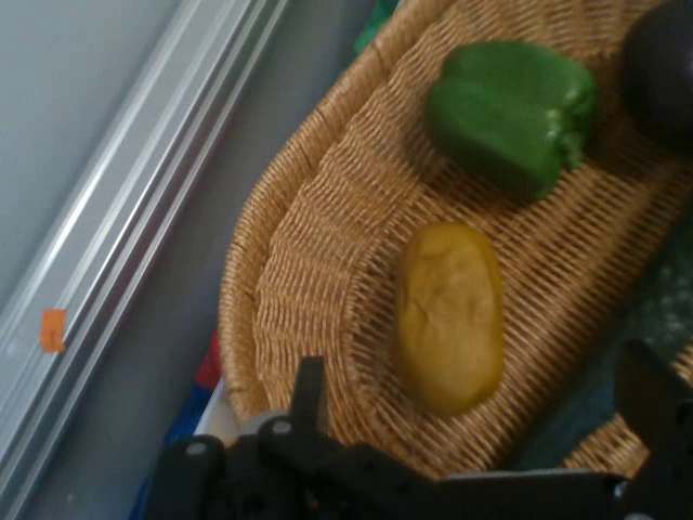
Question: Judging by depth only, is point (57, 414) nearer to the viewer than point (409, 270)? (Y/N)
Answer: N

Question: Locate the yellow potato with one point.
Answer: (448, 316)

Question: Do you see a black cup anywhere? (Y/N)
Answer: N

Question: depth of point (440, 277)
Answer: 0.323 metres

